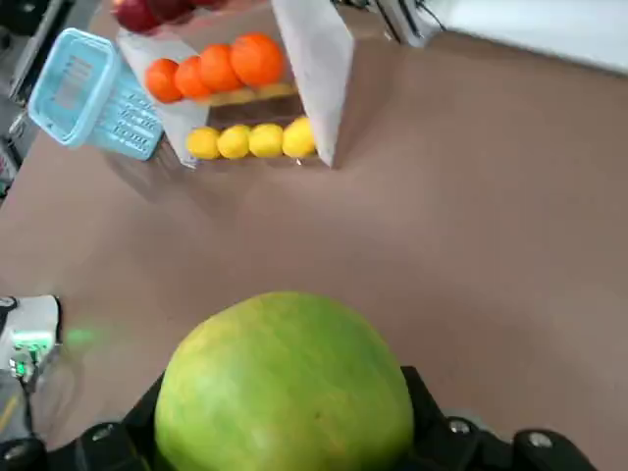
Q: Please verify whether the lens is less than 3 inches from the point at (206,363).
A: No.
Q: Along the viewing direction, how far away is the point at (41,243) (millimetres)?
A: About 1030 millimetres.
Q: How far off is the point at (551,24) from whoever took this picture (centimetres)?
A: About 44.9 centimetres.
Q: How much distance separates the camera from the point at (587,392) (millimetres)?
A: About 391 millimetres.
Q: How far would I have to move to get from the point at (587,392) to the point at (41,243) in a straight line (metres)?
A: About 1.220 metres.
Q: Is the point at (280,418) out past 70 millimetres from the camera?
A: Yes.
